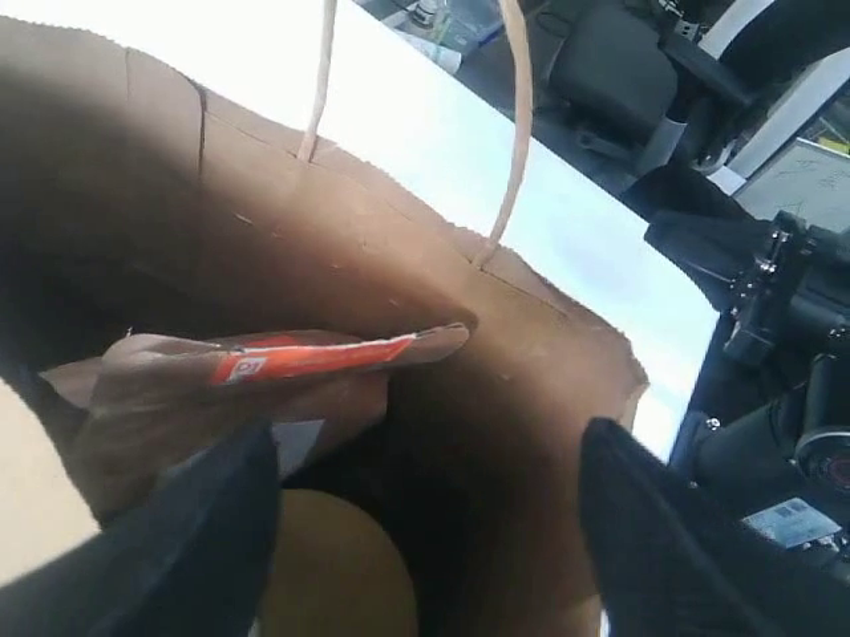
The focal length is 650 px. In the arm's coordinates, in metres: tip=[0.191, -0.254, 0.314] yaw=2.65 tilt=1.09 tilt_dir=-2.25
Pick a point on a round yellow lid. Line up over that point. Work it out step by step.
Round yellow lid: at (331, 571)
Spot straight below the gripper: (294, 628)
Error right in the picture ~ 0.011 m
Error up in the picture ~ 0.018 m
Picture right, in the arm's axes = (cos(yaw), sin(yaw)) = (cos(2.65), sin(2.65)) = (-0.882, 0.472)
Picture up, in the arm's axes = (-sin(yaw), cos(yaw)) = (-0.472, -0.882)
Move = error right * picture right + error up * picture up = 0.011 * (-0.882, 0.472) + 0.018 * (-0.472, -0.882) = (-0.018, -0.011) m
New position = tip + move = (0.191, -0.254) + (-0.018, -0.011) = (0.173, -0.265) m
Length of the move = sqrt((-0.018)**2 + (-0.011)**2) = 0.021 m
Already lined up (within 0.02 m)? 0.021 >= 0.02, so no
